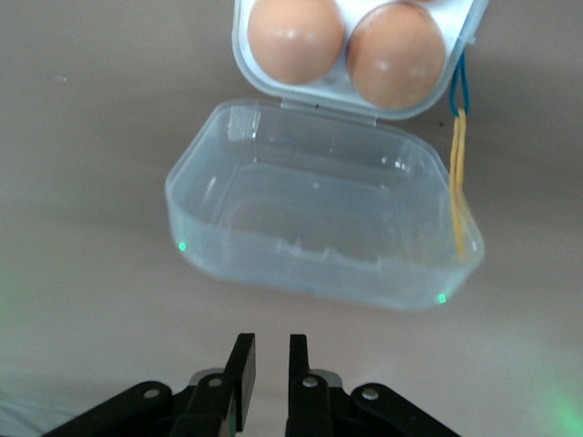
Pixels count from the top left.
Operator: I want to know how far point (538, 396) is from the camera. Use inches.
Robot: around 14.6 in
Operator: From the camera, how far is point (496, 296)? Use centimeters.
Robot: around 28.6 cm
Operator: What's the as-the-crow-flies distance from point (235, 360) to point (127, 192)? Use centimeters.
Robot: around 16.1 cm
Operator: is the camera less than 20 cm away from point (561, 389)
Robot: no
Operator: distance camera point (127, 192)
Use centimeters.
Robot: around 24.5 cm
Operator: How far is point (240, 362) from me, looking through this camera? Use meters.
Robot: around 0.134 m
